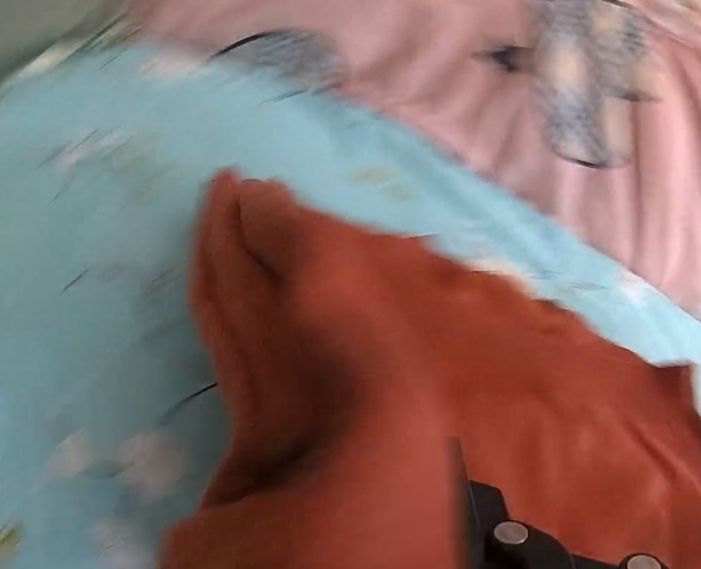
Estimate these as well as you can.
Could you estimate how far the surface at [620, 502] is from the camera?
About 224 millimetres from the camera.
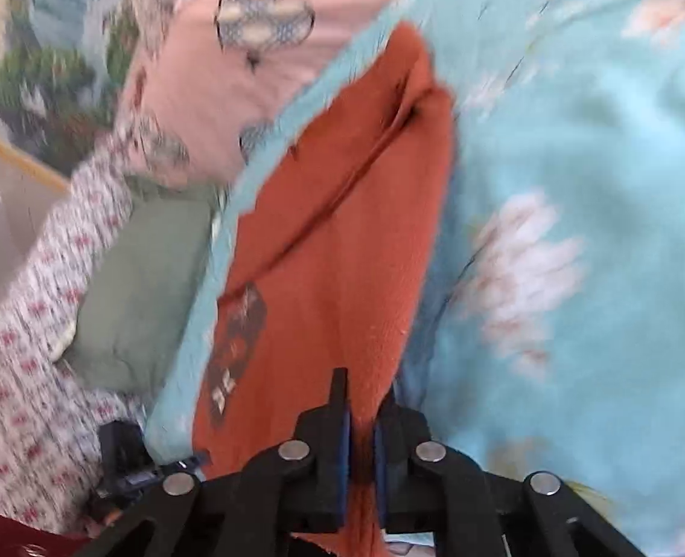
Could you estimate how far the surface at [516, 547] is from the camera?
About 63 millimetres from the camera.
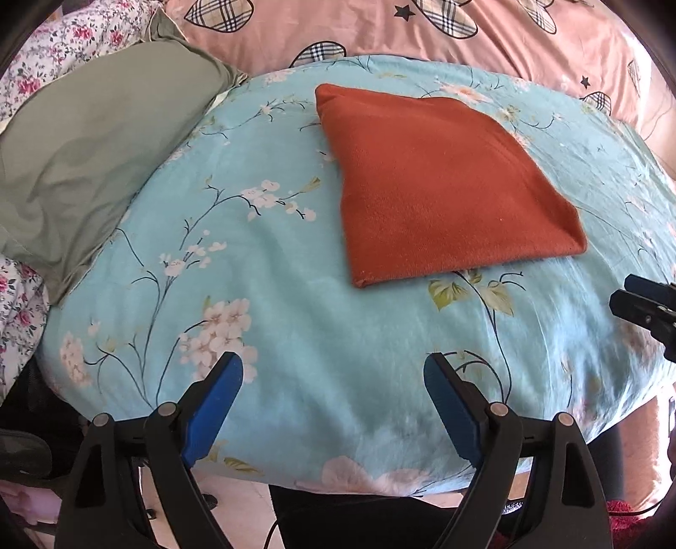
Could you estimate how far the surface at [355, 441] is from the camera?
About 132 millimetres from the camera.
